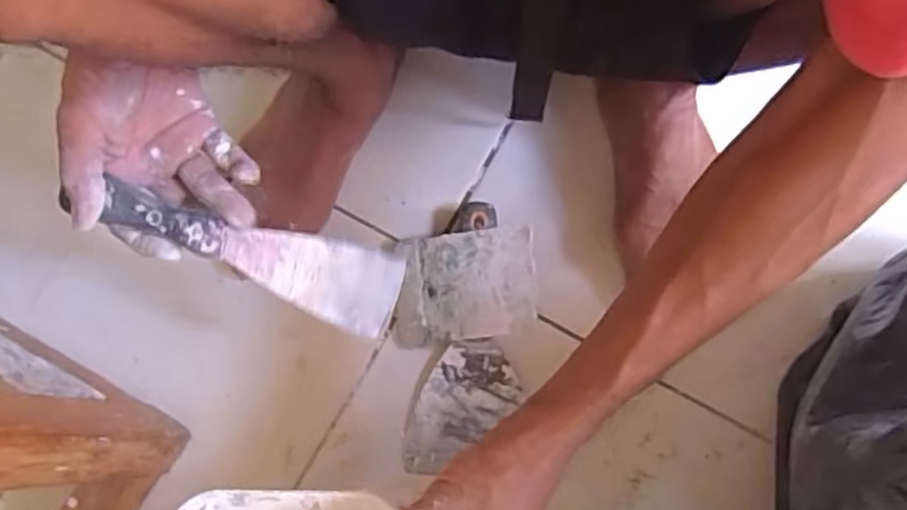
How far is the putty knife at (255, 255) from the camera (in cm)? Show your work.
Opposite edges: (99, 216), (398, 296)
Actual size across the line of sight: about 18.3 cm
Size in the image = sqrt((398 - 99)^2 + (296 - 216)^2) = 310 px
Focal length: about 740 px
Depth = focal length * actual size / size in the image = 740 * 18.3 / 310 = 43.7 cm
